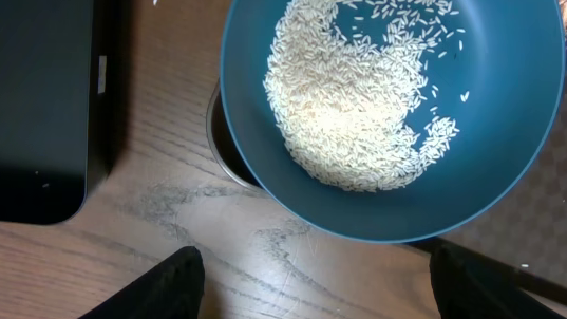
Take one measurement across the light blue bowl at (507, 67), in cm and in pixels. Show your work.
Physical span ~ 19.8 cm
Edges: (222, 96), (560, 96)
Span in pixels = 560 - 222 = 338 px
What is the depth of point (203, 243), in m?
0.259
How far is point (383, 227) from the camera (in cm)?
21.9
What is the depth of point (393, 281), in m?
0.280
